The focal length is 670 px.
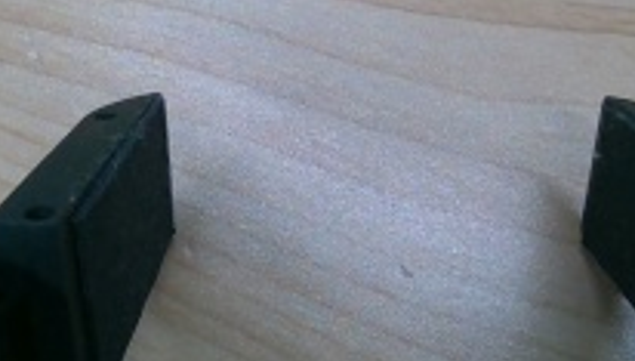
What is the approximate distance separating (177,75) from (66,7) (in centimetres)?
2.7

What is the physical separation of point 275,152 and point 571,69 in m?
0.06

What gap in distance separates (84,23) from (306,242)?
0.06 m

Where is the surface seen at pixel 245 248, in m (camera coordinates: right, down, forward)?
(-0.011, 0.010, 0.106)

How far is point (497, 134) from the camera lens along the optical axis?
113 mm

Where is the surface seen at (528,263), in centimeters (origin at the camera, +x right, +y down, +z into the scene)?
(3.3, 1.3, 10.4)

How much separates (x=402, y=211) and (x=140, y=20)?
0.06 meters

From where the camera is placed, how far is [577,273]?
0.10 metres

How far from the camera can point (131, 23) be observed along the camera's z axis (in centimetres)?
12.2

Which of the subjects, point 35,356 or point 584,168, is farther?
point 584,168

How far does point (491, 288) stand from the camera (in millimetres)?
103

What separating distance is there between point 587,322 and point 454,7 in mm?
59

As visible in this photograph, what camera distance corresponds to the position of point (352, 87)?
0.382ft

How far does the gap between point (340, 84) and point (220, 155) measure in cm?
2.4

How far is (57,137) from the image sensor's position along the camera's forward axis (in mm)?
113

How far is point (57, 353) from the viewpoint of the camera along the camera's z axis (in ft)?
0.22

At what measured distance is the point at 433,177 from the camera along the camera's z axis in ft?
0.36

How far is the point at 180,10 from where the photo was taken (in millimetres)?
123

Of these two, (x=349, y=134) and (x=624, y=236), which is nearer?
(x=624, y=236)

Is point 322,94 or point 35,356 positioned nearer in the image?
point 35,356

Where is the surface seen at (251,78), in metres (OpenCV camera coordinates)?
(-0.012, -0.018, 0.117)
